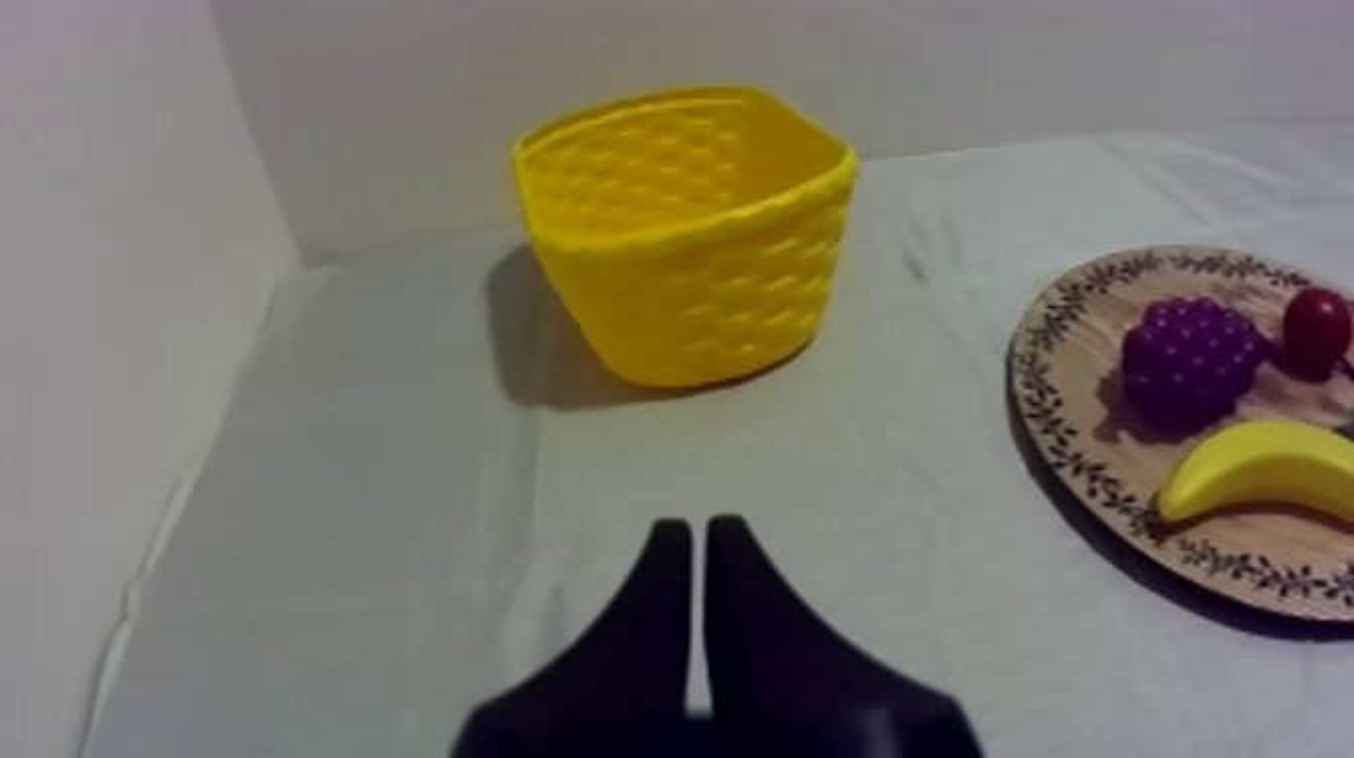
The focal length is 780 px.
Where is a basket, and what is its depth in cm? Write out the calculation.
Location: (706, 293)
Edge pixels: (541, 268), (849, 206)
Span in the image = √((849 − 541)² + (268 − 206)²) = 314 px
Physical span ≈ 17.3 cm
Distance from the camera = focal length × physical span / span in the image = 780 × 17.3 / 314 = 43.0 cm
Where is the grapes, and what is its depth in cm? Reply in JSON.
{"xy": [1189, 357], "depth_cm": 33.9}
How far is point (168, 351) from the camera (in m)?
0.47
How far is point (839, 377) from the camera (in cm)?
45.2
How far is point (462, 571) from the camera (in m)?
0.38
